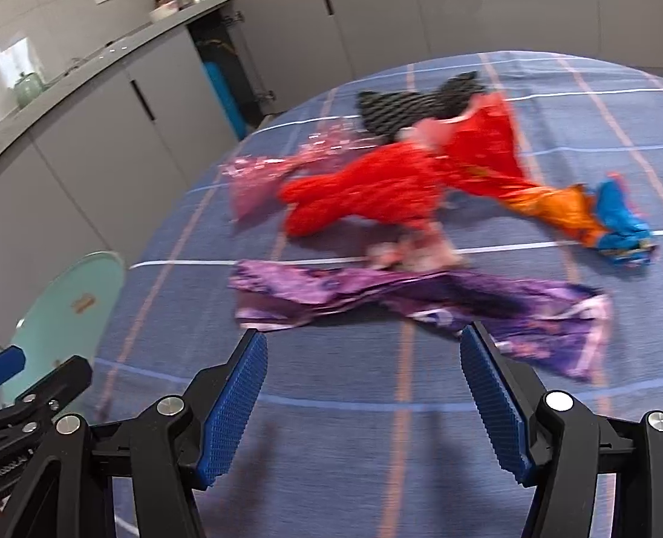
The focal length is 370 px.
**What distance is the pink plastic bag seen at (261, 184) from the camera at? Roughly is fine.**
26 cm

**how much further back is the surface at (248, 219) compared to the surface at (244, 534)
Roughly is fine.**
16 cm

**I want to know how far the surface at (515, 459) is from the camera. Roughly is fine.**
7 cm

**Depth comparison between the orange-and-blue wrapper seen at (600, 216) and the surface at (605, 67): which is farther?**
The surface at (605, 67)

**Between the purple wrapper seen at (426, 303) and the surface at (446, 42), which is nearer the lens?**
The purple wrapper seen at (426, 303)

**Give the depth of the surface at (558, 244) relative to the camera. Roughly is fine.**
18 cm

